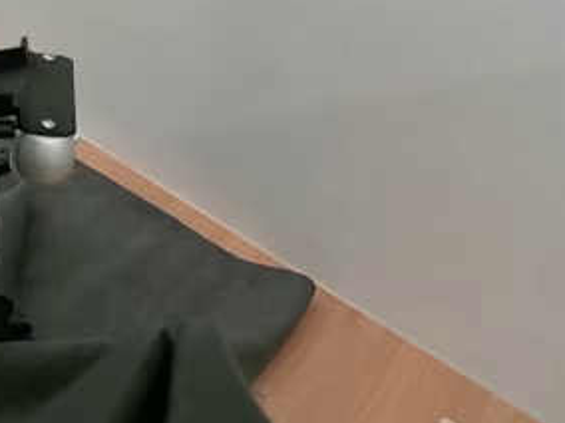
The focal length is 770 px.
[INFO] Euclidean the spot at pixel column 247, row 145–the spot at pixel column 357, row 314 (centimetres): 18
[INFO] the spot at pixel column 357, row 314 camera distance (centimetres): 69
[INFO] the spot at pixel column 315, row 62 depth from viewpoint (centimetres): 62
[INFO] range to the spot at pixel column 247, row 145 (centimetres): 69
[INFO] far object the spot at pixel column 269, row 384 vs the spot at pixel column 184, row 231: spot at pixel column 184, row 231
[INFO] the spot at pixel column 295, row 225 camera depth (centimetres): 70
